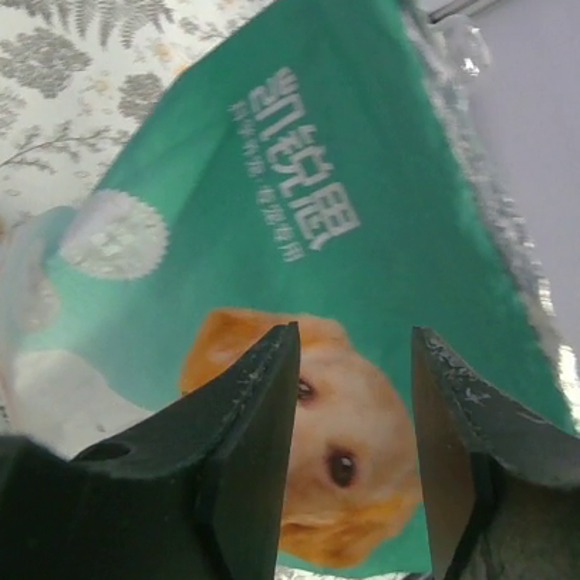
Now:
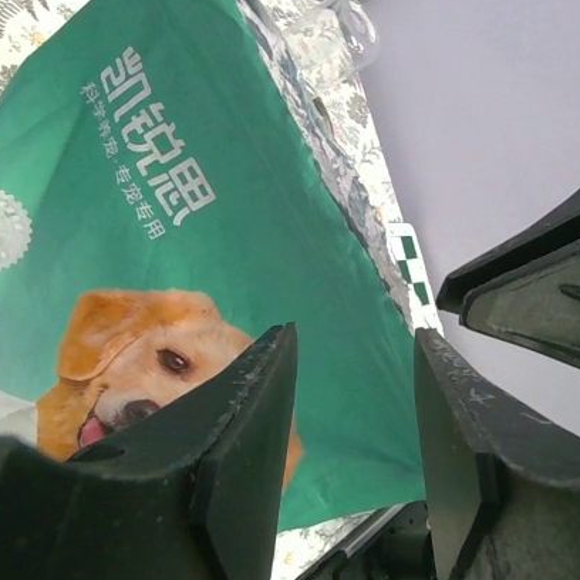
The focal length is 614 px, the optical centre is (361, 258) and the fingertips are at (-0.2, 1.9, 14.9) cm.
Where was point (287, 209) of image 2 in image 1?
[436, 243]
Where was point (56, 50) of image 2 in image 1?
[208, 67]
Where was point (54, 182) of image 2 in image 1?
[195, 198]
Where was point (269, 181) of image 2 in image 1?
[418, 212]
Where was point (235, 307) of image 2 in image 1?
[368, 339]
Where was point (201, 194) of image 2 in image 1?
[343, 219]
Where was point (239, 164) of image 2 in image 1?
[387, 192]
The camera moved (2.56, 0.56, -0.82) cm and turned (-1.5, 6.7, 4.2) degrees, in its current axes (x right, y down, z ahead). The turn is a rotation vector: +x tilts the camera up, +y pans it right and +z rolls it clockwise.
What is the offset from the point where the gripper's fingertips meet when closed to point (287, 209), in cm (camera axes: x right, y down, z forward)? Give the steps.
Same point in image 1: (436, 243)
Lens distortion: small
Without the rotation = (436, 243) rotated by (1.5, -6.7, -4.2) degrees = (362, 224)
Parallax in x = 362 − 287 = 75 px
Pixels from centre = 362 − 361 = 1 px
Depth = (focal length × move right − pixels from centre × move ahead) ÷ parallax = (614 × 2.56 − 1 × (-0.82)) ÷ 75 = (1571.84 − (-0.82)) ÷ 75 = 1572.66 ÷ 75 = 21.0 cm
Right of the camera = (x − centre x) × depth ÷ focal length = (287 − 361) × 21.0 ÷ 614 = -2.5 cm
Down from the camera = (y − centre y) × depth ÷ focal length = (209 − 258) × 21.0 ÷ 614 = -1.7 cm
From the fingertips = (right, down, depth) − fingertips = (-2.5, -1.7, 21.0) − (-0.2, 1.9, 14.9) = (-2.3, -3.6, 6.1) cm
Would the fingertips close on that exact spot? no
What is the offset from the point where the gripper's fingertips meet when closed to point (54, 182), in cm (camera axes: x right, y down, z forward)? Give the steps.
Same point in image 1: (195, 198)
Lens distortion: small
Without the rotation = (195, 198) rotated by (1.5, -6.7, -4.2) degrees = (110, 195)
Parallax in x = 110 − 54 = 56 px
Pixels from centre = 110 − 361 = -251 px
Depth = (focal length × move right − pixels from centre × move ahead) ÷ parallax = (614 × 2.56 − (-251) × (-0.82)) ÷ 56 = (1571.84 − 205.82) ÷ 56 = 1366.02 ÷ 56 = 24.4 cm
Right of the camera ≈ -12.4 cm
Down from the camera ≈ -3.0 cm
From the fingertips = (right, down, depth) − fingertips = (-12.4, -3.0, 24.4) − (-0.2, 1.9, 14.9) = (-12.2, -4.9, 9.5) cm
Would the fingertips close on that exact spot? no
